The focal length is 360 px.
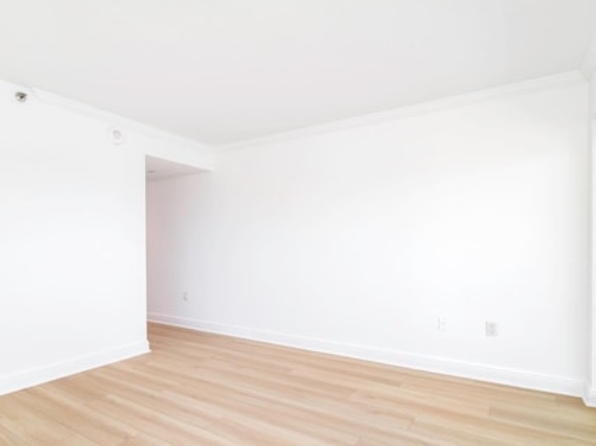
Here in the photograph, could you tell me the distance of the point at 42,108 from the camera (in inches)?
112

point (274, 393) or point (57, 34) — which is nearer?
point (57, 34)

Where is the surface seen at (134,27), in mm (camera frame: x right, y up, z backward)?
(-963, 1135, -2080)

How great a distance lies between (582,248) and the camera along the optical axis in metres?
2.94

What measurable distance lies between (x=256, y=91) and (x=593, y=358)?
10.3ft

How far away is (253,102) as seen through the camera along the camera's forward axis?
3289mm

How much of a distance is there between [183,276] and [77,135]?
2378 millimetres

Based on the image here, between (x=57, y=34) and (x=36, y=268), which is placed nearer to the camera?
(x=57, y=34)

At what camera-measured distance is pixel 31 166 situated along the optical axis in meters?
2.75

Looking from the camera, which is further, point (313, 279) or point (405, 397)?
point (313, 279)

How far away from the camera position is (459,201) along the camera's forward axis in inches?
131

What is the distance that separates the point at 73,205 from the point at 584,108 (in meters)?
4.14

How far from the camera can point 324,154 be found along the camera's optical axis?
400 centimetres

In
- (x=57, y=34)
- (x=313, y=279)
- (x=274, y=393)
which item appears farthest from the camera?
(x=313, y=279)

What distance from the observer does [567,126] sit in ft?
9.92

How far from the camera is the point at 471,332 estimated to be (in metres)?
3.21

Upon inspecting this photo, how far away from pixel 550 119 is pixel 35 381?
453 cm

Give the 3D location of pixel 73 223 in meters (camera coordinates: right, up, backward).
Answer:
(-2.03, -0.01, -3.03)

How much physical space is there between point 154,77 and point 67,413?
2473mm

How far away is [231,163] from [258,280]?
154 centimetres

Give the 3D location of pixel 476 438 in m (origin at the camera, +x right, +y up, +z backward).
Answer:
(1.02, -1.26, -2.15)

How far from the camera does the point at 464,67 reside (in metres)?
2.83

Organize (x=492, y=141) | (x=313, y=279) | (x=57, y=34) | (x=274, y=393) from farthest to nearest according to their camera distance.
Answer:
(x=313, y=279) → (x=492, y=141) → (x=274, y=393) → (x=57, y=34)
